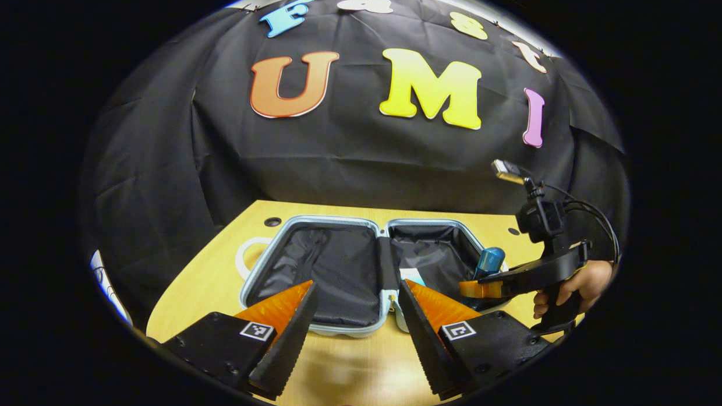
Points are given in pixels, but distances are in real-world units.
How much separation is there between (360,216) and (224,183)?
0.536 meters

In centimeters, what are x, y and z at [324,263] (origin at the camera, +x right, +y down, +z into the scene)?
(-7.0, 13.2, 33.1)

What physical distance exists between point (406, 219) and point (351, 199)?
23.0cm

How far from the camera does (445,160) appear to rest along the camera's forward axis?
1.792 feet

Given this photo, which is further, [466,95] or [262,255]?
[466,95]

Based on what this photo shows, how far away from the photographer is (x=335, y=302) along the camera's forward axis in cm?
23.8

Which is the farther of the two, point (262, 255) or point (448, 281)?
point (448, 281)

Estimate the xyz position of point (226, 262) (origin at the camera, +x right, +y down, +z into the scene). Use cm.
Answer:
(-28.7, 14.1, 29.6)

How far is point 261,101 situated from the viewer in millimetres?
458

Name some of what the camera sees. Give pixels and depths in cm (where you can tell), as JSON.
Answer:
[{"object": "light-blue hard-shell suitcase", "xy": [317, 328], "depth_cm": 18.6}, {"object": "pale wooden table", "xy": [340, 373]}]

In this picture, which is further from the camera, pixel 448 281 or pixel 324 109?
pixel 324 109

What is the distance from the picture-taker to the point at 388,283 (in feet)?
0.854

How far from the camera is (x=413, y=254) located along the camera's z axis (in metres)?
0.405

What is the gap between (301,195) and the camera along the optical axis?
0.604 metres

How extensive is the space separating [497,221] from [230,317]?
80.6 cm

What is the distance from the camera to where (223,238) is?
36.7cm

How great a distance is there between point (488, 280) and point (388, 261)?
0.178 m

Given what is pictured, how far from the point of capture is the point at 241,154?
52.4cm
